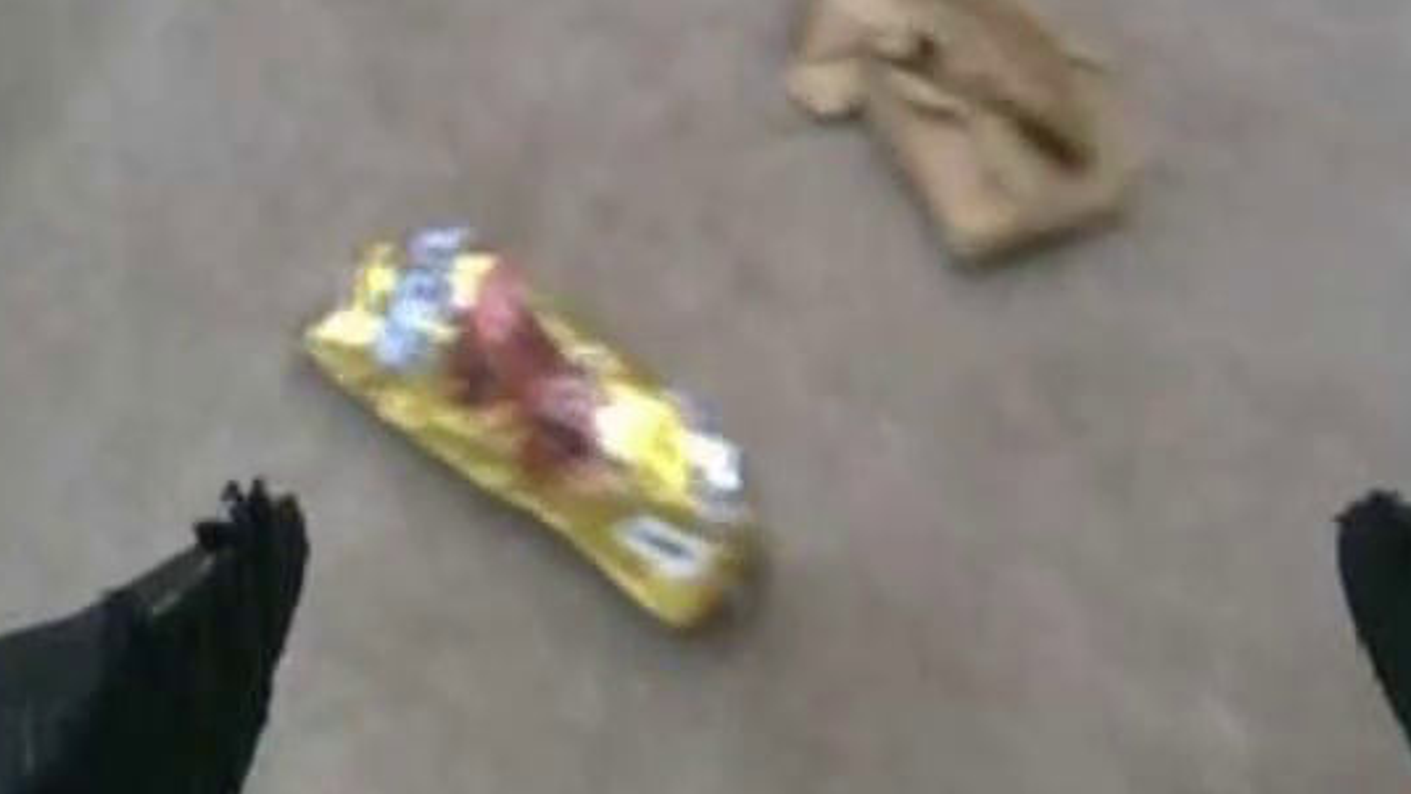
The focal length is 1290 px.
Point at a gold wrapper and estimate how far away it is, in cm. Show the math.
Pixel: (541, 415)
Opposite edges: (355, 274), (751, 571)
Size in pixels = sqrt((751 - 355)**2 + (571 - 274)**2) = 495 px
True size ~ 18.7 cm
Depth = focal length * true size / size in pixels = 1290 * 18.7 / 495 = 48.7 cm
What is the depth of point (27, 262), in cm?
54.4
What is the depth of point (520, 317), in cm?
50.1
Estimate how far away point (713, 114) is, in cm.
56.1
